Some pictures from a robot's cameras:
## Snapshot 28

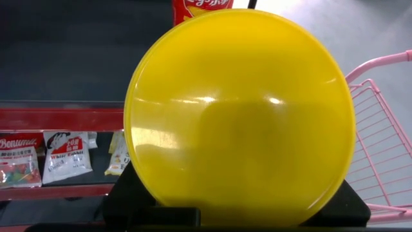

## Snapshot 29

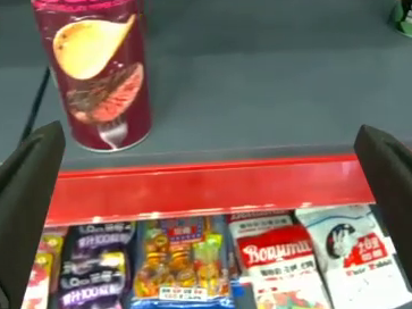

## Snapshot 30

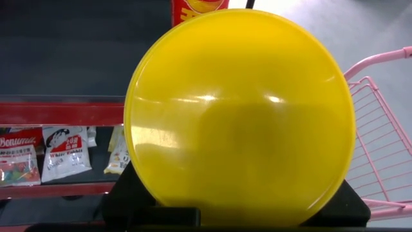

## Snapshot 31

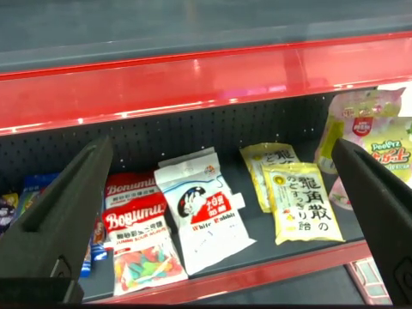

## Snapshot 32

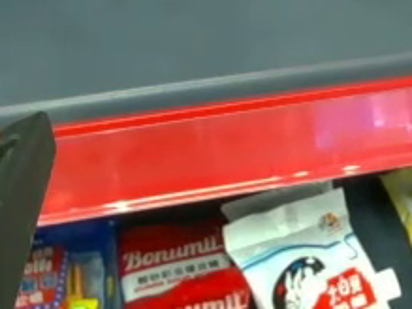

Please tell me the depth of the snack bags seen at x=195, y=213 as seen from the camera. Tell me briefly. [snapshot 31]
Depth: 1.8 ft.
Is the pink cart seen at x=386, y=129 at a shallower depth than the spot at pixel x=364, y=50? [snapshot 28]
Yes
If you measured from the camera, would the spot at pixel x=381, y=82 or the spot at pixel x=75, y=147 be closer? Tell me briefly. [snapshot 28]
I'd say the spot at pixel x=75, y=147.
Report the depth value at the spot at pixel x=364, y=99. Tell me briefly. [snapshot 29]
Its depth is about 1.1 ft.
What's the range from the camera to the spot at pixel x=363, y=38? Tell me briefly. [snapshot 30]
Its depth is about 7.3 ft.
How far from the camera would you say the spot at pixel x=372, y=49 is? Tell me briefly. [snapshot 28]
About 7.0 ft from the camera.
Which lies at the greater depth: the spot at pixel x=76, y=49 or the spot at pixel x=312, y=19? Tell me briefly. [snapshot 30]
The spot at pixel x=312, y=19, by depth.
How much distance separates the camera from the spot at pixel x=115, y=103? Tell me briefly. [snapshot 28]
Roughly 1.0 ft.
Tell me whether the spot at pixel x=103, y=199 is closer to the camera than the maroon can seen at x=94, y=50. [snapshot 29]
No
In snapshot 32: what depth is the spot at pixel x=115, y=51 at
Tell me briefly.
0.9 ft, roughly.
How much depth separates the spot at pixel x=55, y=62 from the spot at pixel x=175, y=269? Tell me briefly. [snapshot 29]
1.3 ft.
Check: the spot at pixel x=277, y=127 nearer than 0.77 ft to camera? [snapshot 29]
No
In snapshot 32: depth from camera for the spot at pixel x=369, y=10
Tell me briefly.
The camera is 1.0 ft from the spot at pixel x=369, y=10.
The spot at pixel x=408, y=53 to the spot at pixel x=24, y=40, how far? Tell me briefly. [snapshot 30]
Estimated: 3.1 ft.
